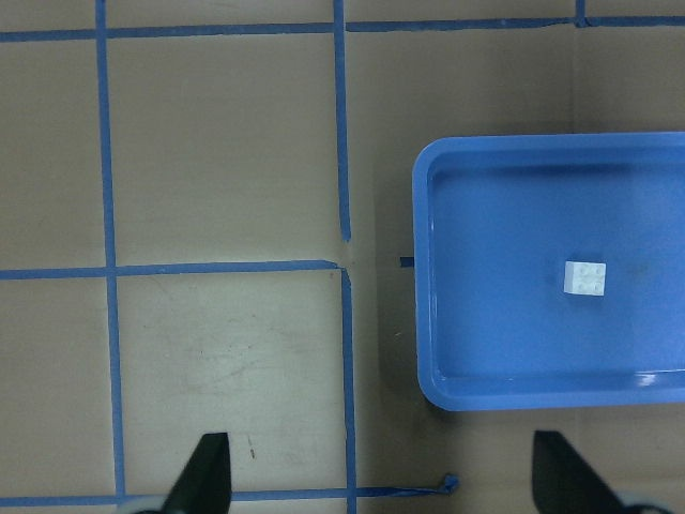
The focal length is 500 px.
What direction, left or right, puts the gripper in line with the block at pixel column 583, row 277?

right

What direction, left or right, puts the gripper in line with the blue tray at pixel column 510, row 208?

right

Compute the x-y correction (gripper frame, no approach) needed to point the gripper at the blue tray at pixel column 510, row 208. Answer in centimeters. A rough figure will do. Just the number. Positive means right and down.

[15, -7]

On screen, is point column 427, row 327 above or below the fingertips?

above

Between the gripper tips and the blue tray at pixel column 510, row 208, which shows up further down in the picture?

the gripper tips

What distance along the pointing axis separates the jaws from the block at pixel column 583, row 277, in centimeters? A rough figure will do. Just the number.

34

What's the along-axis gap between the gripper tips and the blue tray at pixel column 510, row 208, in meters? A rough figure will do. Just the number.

0.36

